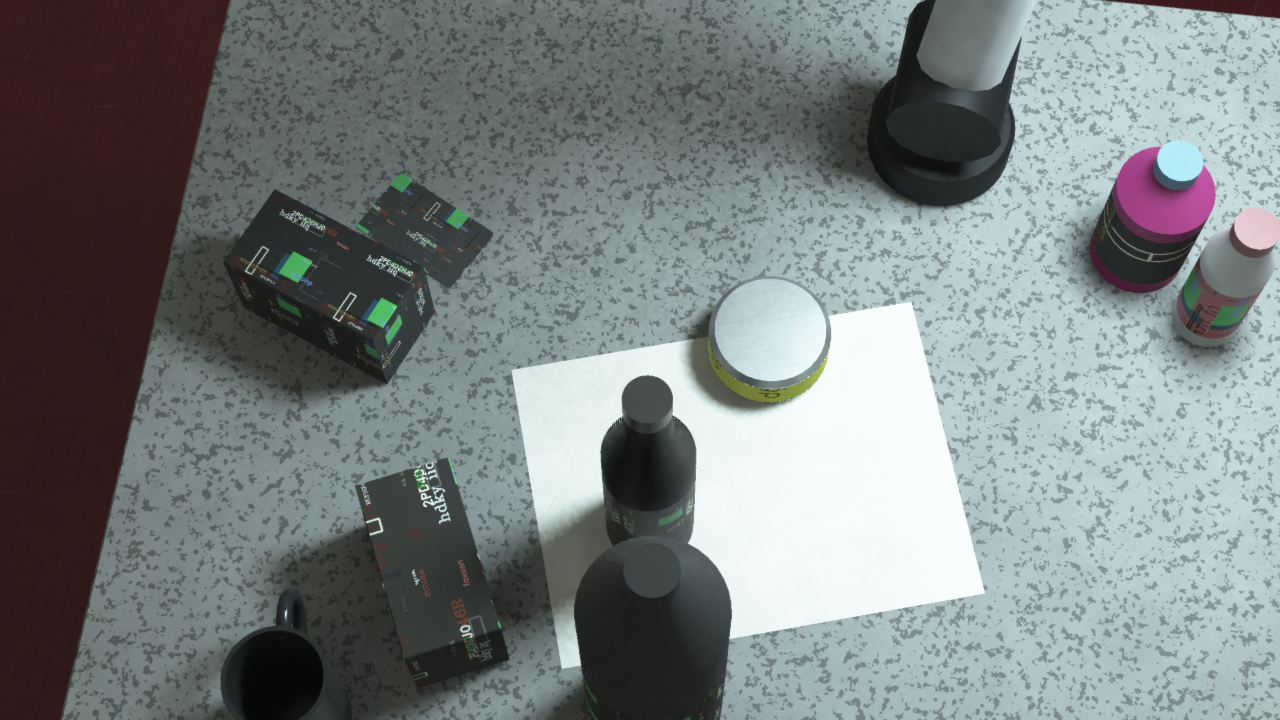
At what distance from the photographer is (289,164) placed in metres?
1.529

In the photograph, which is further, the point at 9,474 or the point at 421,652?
the point at 9,474

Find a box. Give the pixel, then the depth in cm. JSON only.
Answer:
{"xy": [330, 286], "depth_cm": 140.5}

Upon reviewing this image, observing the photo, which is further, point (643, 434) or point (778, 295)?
point (778, 295)

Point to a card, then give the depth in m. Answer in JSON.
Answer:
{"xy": [425, 230], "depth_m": 1.506}

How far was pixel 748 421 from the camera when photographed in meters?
1.447

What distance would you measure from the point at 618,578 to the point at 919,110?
0.455 m

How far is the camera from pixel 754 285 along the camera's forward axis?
144.9cm

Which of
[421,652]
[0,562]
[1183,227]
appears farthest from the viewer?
[0,562]

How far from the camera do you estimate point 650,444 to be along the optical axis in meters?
1.233

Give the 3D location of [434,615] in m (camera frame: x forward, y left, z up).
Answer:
(1.315, 0.130, -0.162)

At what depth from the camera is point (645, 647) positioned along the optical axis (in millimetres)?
1119

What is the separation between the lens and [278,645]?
1.319 metres

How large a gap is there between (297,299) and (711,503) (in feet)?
1.028

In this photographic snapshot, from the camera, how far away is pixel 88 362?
2.354 metres

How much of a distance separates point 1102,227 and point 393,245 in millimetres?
504

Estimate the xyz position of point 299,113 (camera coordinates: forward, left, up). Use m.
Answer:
(1.545, 0.253, 0.183)

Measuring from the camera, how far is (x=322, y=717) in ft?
4.230

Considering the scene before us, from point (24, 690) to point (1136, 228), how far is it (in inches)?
53.17
